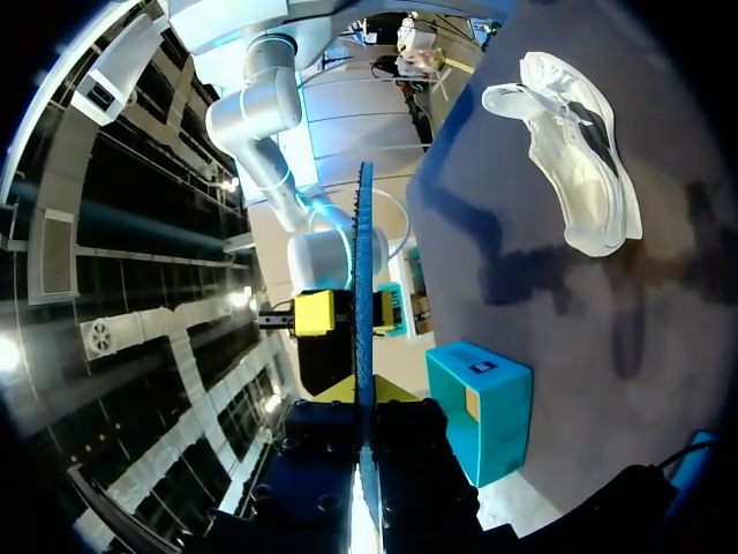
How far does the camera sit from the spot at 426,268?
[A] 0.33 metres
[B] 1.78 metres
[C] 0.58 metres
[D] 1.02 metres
D
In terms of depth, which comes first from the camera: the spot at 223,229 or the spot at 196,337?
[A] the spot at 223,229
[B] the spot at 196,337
B
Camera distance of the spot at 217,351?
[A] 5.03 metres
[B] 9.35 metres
A
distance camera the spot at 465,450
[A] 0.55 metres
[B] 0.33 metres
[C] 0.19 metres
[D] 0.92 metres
A
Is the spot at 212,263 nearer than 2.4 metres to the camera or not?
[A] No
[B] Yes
A
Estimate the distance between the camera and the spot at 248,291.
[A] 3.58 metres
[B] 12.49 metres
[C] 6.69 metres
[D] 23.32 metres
C
